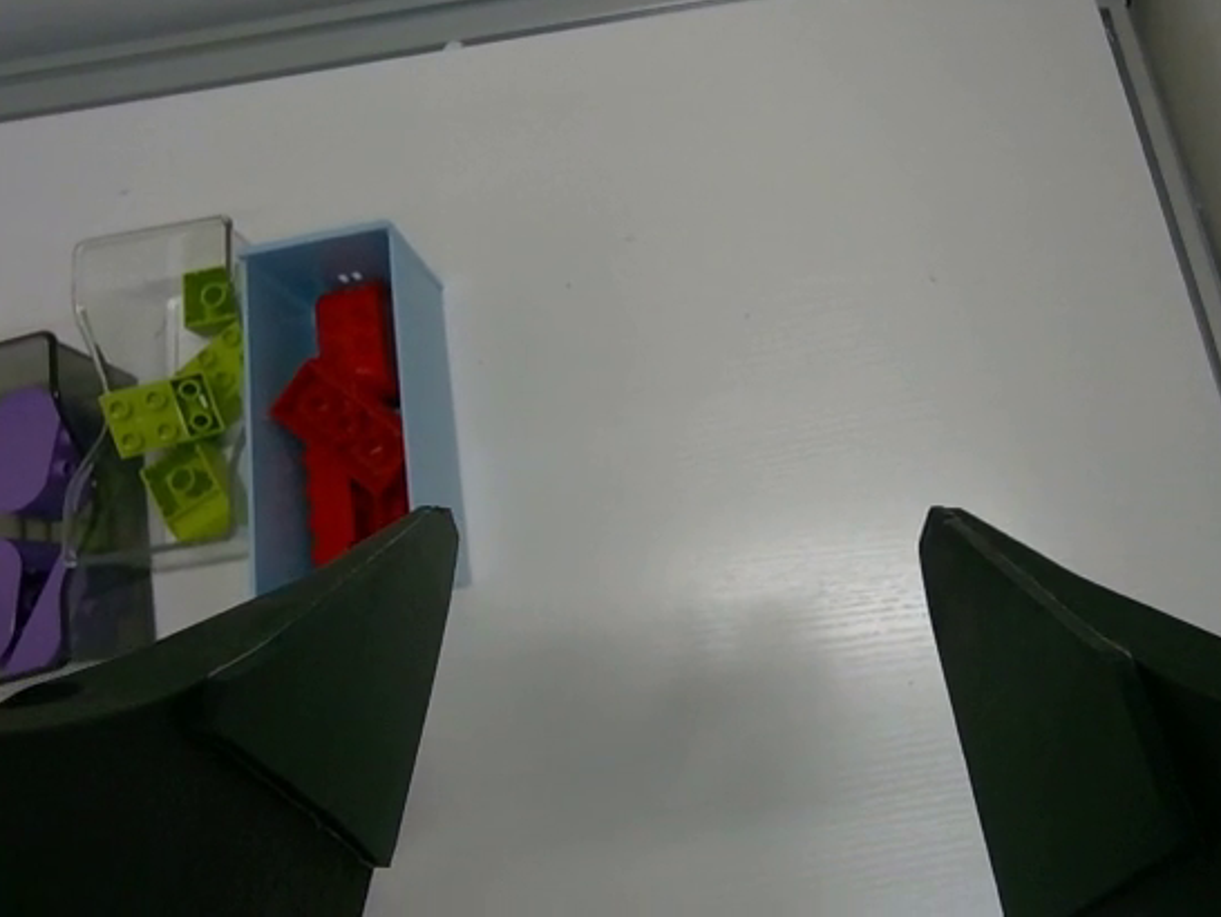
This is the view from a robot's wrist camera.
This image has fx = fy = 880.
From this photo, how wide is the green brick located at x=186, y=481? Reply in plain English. Close to 3.8 centimeters.
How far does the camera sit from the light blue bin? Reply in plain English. The light blue bin sits about 43.0 centimeters away.
